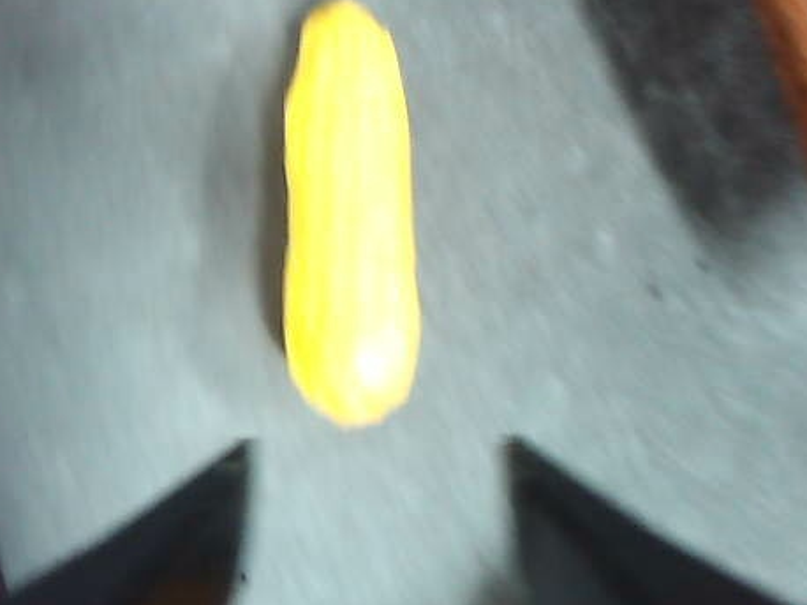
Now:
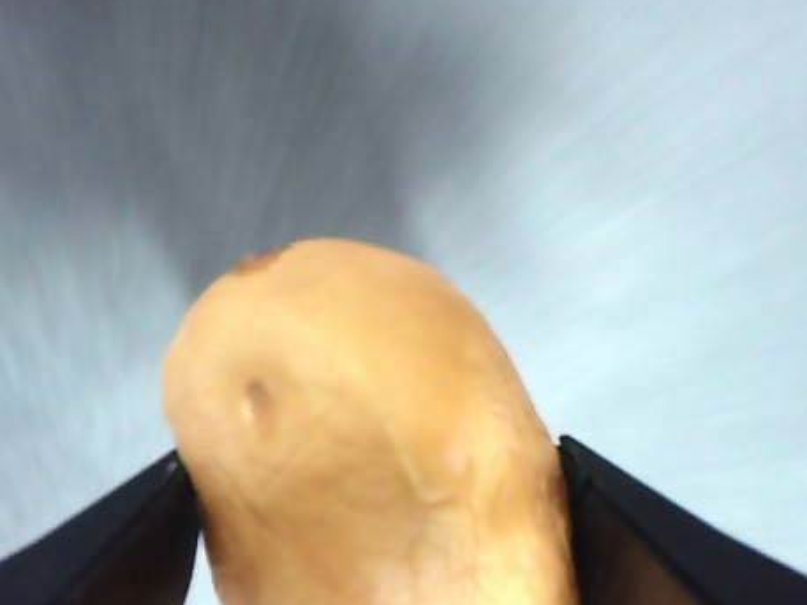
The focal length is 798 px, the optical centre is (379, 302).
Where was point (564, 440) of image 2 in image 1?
on the gripper
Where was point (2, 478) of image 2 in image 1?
out of view
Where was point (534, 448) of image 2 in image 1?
moved
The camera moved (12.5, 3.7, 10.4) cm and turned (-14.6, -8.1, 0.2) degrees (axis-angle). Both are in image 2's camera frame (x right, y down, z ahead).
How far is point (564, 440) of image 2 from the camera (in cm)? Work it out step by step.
In image 1: it moves with the camera, so can't triangulate
Depth ≈ 12.8 cm
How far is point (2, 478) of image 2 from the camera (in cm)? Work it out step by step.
In image 1: out of view, so can't triangulate
Depth ≈ 19.5 cm
